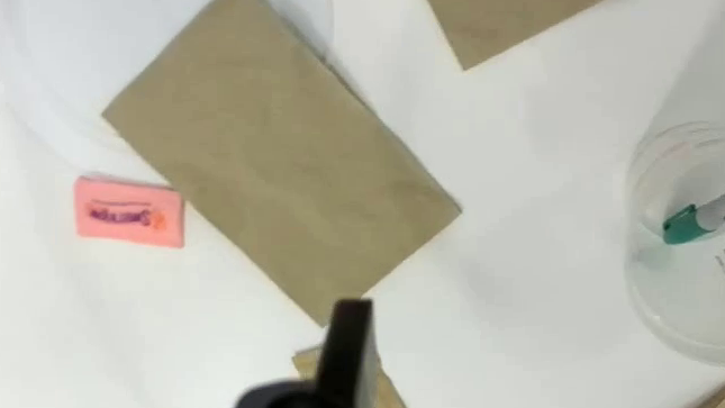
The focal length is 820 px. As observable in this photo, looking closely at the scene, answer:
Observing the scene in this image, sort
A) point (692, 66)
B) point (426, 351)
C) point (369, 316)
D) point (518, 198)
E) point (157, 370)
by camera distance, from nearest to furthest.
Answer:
point (369, 316) < point (692, 66) < point (518, 198) < point (426, 351) < point (157, 370)

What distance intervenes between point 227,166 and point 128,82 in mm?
65

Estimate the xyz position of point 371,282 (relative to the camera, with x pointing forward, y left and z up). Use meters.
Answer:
(0.450, -0.005, -0.043)

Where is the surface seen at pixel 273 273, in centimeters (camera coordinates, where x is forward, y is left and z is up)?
(45.6, 4.8, -3.8)

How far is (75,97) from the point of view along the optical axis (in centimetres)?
44.5

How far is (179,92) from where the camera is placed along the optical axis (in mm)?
428

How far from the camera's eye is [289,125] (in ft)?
1.400

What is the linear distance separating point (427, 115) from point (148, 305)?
193 mm

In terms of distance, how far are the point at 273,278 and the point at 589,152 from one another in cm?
18.2

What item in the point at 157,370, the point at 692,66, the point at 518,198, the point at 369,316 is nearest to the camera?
the point at 369,316

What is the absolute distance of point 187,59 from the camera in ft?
1.383

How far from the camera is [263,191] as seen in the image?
0.441 m

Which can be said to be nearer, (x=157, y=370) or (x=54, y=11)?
(x=54, y=11)

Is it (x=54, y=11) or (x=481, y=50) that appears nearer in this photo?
(x=481, y=50)

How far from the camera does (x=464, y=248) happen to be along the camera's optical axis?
43.9cm

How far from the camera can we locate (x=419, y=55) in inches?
16.17

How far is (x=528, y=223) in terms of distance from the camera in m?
0.429

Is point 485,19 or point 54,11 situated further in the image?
point 54,11

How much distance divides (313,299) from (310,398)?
0.341 meters

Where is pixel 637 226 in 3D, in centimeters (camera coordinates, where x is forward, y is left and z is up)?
(41.4, -14.2, -1.2)

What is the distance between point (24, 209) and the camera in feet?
1.546

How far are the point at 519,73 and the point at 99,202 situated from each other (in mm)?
235

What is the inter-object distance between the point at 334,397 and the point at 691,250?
13.16 inches
